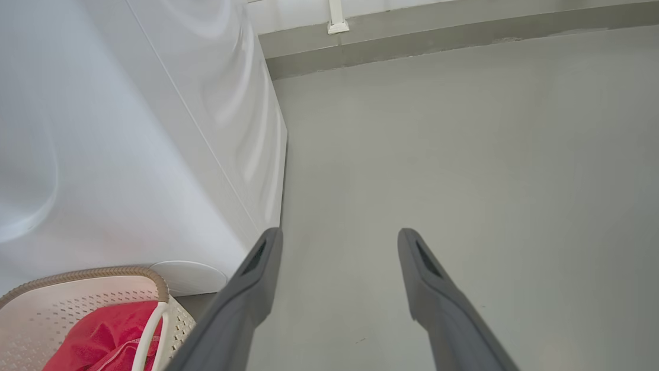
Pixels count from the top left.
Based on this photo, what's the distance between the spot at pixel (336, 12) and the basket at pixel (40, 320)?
1.085 m
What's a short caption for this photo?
Gripper above a grey floor beside a white appliance
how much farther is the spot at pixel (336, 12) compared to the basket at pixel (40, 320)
0.610 m
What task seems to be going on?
Possibly handling laundry
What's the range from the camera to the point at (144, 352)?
0.279 m
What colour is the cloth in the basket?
The cloth in the basket is red.
